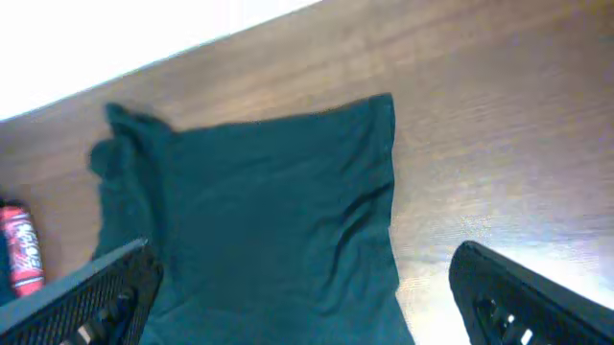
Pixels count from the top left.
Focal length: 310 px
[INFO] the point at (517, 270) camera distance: 7 cm.
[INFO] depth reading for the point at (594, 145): 38 cm.
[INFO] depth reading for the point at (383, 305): 43 cm.
